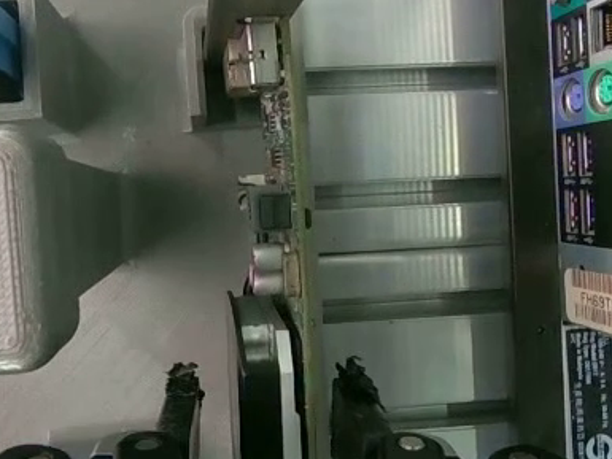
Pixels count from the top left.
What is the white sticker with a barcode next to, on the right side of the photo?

The barcode sticker is just above a black label on the computer's side.

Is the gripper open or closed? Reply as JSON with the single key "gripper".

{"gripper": "open"}

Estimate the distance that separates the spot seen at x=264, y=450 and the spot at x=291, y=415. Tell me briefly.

About 0.4 in apart.

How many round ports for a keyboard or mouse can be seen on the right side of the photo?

Two

